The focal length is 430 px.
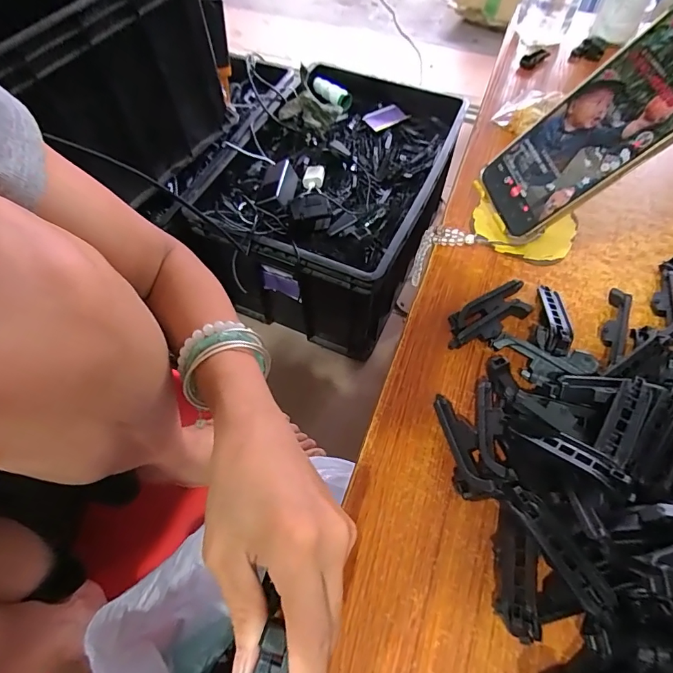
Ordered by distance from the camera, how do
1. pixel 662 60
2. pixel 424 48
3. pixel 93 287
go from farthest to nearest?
pixel 424 48, pixel 662 60, pixel 93 287

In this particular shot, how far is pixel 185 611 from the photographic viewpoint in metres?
0.41

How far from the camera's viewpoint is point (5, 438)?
0.19 meters

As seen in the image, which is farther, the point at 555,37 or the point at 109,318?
the point at 555,37

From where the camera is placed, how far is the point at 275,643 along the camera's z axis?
187 millimetres

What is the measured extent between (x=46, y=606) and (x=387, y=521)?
0.29m

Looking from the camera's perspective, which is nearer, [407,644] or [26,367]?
[26,367]

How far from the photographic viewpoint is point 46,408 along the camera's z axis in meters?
0.18

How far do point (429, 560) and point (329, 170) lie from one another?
0.86 meters

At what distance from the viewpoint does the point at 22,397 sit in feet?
0.57

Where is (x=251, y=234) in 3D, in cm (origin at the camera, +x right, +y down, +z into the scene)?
(-15.4, -18.4, 77.7)

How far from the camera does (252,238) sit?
77.6 centimetres

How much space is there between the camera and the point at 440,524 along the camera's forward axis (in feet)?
0.89

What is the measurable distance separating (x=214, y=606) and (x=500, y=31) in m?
2.16

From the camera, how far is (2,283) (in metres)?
0.16

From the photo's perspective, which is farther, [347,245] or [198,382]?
[347,245]

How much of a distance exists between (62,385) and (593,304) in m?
0.38

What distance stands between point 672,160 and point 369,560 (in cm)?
50.3

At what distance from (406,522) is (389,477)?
2.9cm

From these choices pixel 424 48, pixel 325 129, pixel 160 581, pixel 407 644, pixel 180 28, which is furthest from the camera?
pixel 424 48

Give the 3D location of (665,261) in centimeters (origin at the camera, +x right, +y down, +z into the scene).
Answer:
(29.2, -6.6, 38.1)

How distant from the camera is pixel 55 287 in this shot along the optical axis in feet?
0.56

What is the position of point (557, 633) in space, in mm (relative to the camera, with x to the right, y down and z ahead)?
(125, 169, 243)
